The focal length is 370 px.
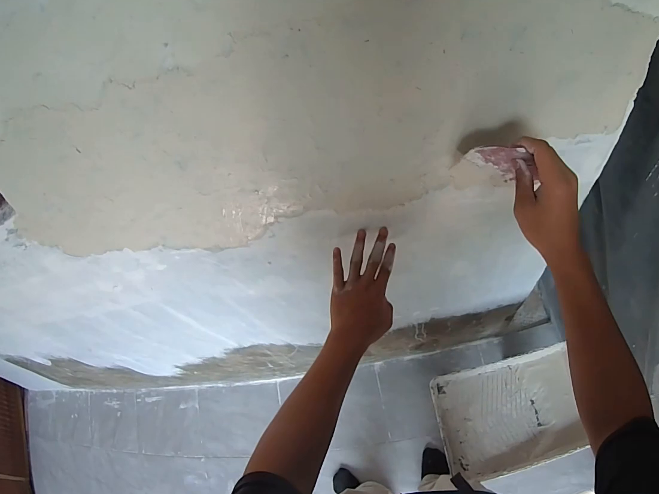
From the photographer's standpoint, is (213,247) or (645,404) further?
(213,247)

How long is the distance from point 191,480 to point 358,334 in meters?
1.36

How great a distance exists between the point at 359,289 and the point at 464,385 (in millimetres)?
485

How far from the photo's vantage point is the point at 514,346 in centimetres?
125.7

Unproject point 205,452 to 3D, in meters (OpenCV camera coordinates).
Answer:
(-0.588, 0.870, 1.359)

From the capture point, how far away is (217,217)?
1.583ft

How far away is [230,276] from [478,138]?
18.00 inches

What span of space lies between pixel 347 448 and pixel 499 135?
122.4cm

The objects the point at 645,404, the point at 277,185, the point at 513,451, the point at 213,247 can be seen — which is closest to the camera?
the point at 645,404

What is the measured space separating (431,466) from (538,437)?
535 millimetres

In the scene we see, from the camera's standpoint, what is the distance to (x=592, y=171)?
444 mm

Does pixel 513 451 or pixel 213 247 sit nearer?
pixel 213 247

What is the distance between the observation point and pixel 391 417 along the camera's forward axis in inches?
49.23

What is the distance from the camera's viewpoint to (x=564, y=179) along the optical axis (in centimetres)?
29.7

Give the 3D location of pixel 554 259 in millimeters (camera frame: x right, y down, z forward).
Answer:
(222, 14, 317)

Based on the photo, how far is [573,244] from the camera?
1.000ft

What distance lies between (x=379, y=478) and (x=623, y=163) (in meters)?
1.23

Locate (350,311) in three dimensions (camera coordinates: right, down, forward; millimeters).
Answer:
(27, 86, 487)

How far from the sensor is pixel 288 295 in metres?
0.71

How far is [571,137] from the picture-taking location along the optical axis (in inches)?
14.94

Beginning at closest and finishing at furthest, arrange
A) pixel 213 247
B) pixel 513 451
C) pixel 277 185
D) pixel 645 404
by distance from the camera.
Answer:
pixel 645 404
pixel 277 185
pixel 213 247
pixel 513 451

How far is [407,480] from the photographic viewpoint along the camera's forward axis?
1.09 metres
